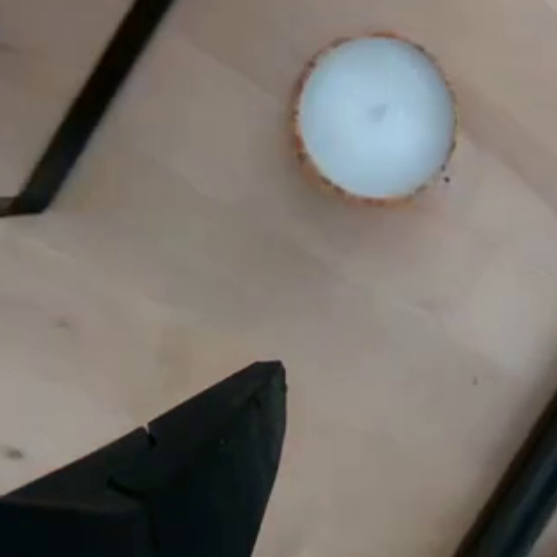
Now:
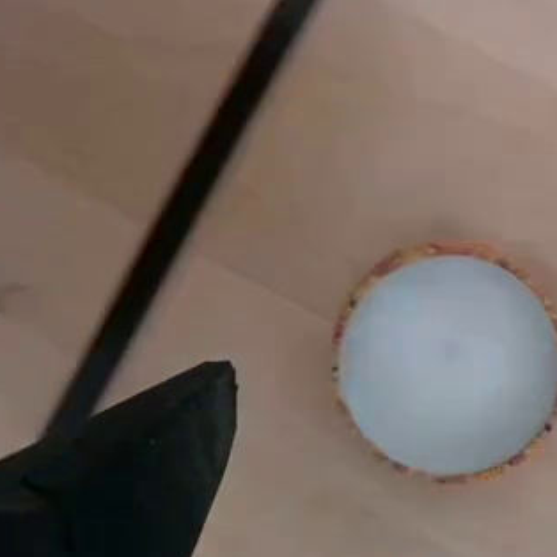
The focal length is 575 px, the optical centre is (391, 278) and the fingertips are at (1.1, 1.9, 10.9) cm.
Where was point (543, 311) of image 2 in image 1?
[444, 86]
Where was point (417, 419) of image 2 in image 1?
[353, 156]
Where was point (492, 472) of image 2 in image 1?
[403, 201]
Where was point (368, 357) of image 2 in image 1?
[320, 106]
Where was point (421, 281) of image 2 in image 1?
[364, 54]
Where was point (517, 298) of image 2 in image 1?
[428, 75]
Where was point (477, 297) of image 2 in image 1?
[402, 72]
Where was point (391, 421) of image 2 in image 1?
[332, 156]
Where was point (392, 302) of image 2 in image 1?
[342, 68]
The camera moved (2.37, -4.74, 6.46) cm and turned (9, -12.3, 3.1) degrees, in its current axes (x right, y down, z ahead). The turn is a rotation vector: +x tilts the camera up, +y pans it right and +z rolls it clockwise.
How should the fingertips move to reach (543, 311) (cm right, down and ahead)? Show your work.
In image 1: (444, 86)
Lens distortion: small
Corrected for the turn = (444, 86) rotated by (-9, 12.3, -3.1) degrees = (560, 171)
Parallax in y = 171 - 311 = -140 px
Pixels from centre = 171 - 278 = -107 px
Depth = (focal length · move down - pixels from centre · move ahead) / parallax = (575 · (-4.74) - (-107) · 6.46) / (-140) = (-2725.5 - (-691.22)) / (-140) = -2034.28 / (-140) = 14.5 cm
Right of the camera = (x - centre x) · depth / focal length = (543 - 391) · 14.5 / 575 = 3.8 cm
Down from the camera = (y - centre y) · depth / focal length = (311 - 278) · 14.5 / 575 = 0.8 cm
From the fingertips = (right, down, depth) - fingertips = (3.8, 0.8, 14.5) - (1.1, 1.9, 10.9) = (2.7, -1.1, 3.6) cm
Would the fingertips close on that exact spot? no
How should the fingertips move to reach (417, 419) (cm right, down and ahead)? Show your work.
In image 1: (353, 156)
Lens distortion: small
Corrected for the turn = (353, 156) rotated by (-9, 12.3, -3.1) degrees = (473, 247)
Parallax in y = 247 - 419 = -172 px
Pixels from centre = 247 - 278 = -31 px
Depth = (focal length · move down - pixels from centre · move ahead) / parallax = (575 · (-4.74) - (-31) · 6.46) / (-172) = (-2725.5 - (-200.26)) / (-172) = -2525.24 / (-172) = 14.7 cm
Right of the camera = (x - centre x) · depth / focal length = (417 - 391) · 14.7 / 575 = 0.7 cm
Down from the camera = (y - centre y) · depth / focal length = (419 - 278) · 14.7 / 575 = 3.6 cm
From the fingertips = (right, down, depth) - fingertips = (0.7, 3.6, 14.7) - (1.1, 1.9, 10.9) = (-0.4, 1.7, 3.8) cm
Would the fingertips close on that exact spot? no
